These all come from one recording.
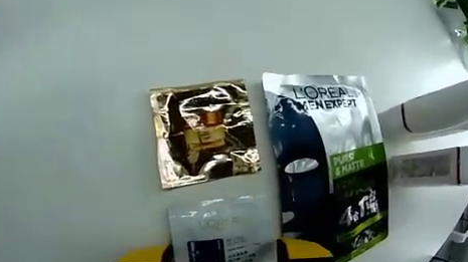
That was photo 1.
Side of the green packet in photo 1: right.
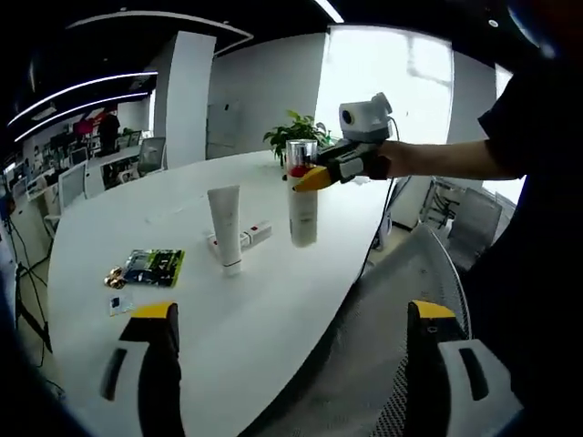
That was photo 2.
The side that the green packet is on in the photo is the left.
